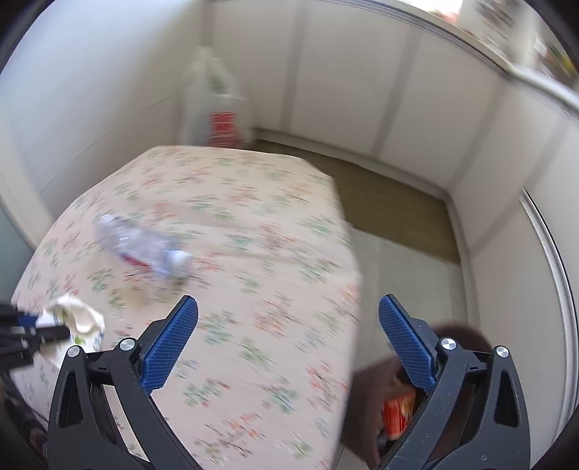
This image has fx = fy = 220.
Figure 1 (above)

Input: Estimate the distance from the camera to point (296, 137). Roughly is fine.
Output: 929 mm
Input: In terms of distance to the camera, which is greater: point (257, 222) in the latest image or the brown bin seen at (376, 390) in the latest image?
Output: point (257, 222) in the latest image
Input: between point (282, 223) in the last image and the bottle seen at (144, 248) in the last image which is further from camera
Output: point (282, 223) in the last image
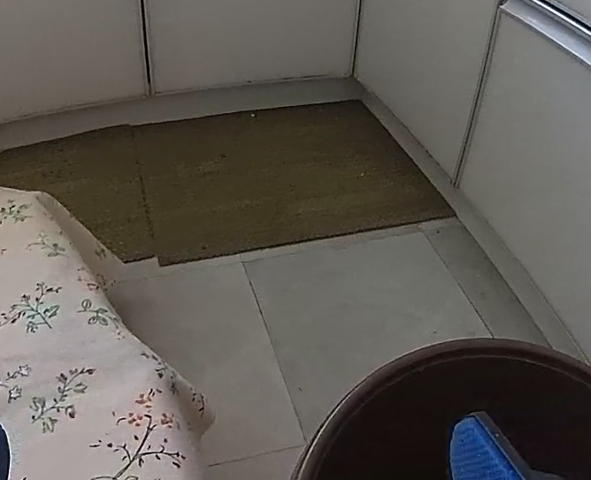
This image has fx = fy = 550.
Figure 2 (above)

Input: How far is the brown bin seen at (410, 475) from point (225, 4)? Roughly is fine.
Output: 801 mm
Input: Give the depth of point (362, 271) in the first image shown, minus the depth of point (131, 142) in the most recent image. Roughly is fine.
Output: -363 mm
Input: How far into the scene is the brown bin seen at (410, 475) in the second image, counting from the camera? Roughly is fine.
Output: 418 mm
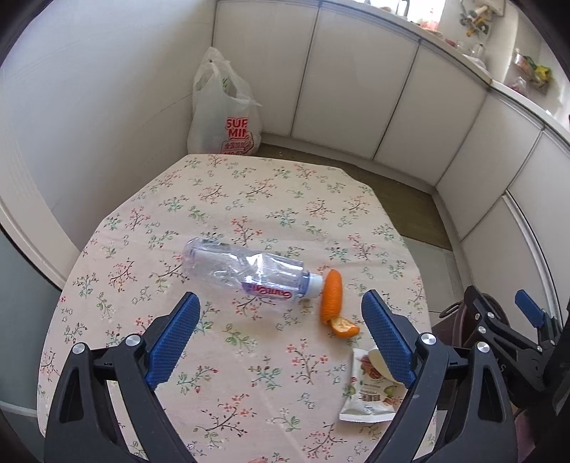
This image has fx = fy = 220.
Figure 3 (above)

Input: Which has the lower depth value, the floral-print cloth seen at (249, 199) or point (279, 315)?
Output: point (279, 315)
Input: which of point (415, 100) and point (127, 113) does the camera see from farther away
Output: point (415, 100)
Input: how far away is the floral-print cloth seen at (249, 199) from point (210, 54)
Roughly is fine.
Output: 645 mm
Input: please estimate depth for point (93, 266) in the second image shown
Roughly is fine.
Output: 588 mm
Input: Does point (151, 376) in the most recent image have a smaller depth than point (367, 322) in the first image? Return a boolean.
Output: true
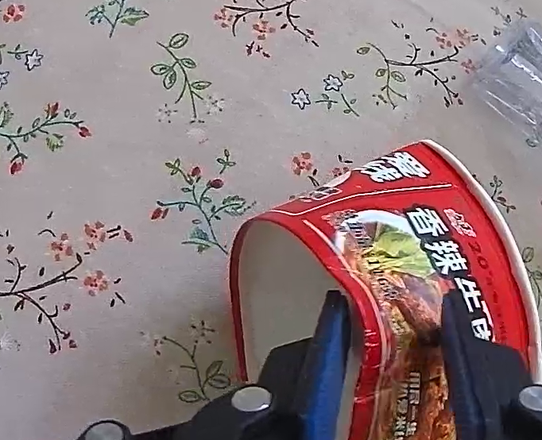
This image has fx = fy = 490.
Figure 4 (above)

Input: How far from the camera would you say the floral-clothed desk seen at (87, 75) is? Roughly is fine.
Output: 203 mm
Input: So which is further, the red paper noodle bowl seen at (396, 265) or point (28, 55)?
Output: point (28, 55)
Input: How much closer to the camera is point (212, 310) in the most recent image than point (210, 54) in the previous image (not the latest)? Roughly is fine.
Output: 368 mm
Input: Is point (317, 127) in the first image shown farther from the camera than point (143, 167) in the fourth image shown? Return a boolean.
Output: true
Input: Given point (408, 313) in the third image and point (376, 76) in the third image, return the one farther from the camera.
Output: point (376, 76) in the third image
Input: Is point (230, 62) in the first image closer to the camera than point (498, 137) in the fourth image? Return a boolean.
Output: false
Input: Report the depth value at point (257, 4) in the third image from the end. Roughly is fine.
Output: 911 mm
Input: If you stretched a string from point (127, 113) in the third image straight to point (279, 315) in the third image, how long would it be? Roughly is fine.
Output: 598 mm
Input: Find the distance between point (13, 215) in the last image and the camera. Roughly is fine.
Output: 185 mm
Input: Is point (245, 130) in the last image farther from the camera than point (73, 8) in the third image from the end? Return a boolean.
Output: false
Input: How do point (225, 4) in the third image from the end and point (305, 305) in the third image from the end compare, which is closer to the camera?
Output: point (305, 305) in the third image from the end
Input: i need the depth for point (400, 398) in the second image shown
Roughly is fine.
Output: 322 mm
